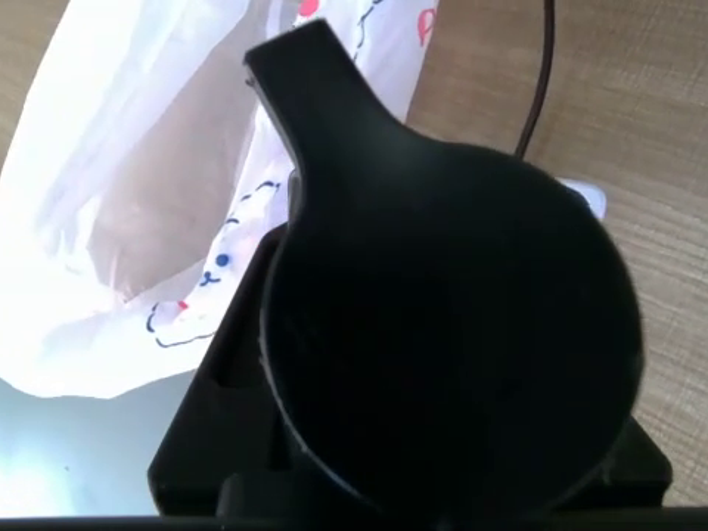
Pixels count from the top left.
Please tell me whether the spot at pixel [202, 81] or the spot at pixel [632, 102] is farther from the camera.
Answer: The spot at pixel [202, 81].
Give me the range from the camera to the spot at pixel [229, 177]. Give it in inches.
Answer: 12.9 inches.
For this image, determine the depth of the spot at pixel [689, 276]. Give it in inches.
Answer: 8.4 inches.
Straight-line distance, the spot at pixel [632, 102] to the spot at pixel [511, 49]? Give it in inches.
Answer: 2.7 inches.
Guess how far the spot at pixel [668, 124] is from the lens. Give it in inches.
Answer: 9.1 inches.
